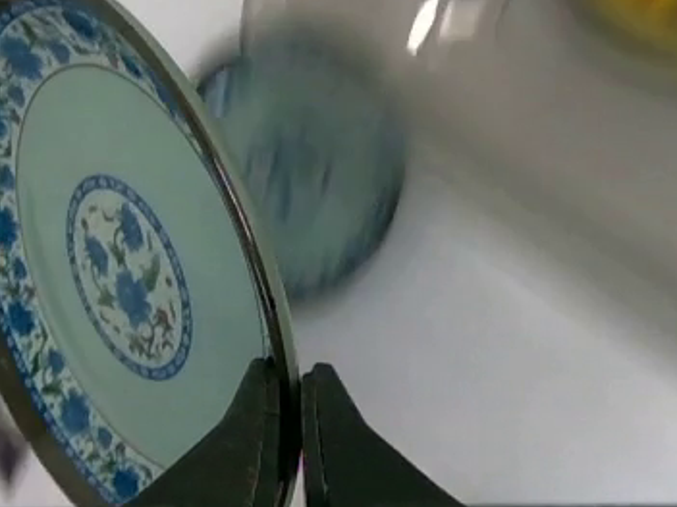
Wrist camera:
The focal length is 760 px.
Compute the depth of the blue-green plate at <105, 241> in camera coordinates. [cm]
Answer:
19.3 cm
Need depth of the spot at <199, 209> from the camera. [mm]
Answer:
164 mm
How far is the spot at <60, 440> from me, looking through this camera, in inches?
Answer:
8.7 in
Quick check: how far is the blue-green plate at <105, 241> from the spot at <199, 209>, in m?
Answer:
0.042 m
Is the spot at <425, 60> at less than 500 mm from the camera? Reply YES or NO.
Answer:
YES
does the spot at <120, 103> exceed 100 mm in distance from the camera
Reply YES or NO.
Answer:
YES
